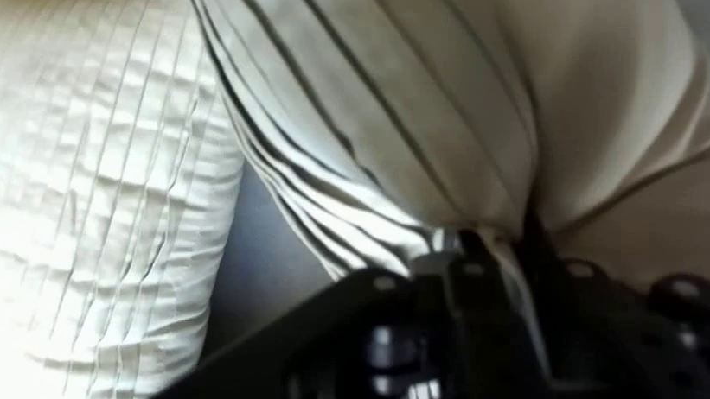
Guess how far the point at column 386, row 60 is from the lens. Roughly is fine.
Approximately 160 mm.

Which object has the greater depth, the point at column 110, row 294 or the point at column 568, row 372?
The point at column 110, row 294.

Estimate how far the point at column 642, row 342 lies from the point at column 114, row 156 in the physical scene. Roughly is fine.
Approximately 304 mm.

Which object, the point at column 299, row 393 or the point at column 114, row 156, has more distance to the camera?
The point at column 114, row 156.

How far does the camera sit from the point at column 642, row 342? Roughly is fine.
Approximately 98 mm.

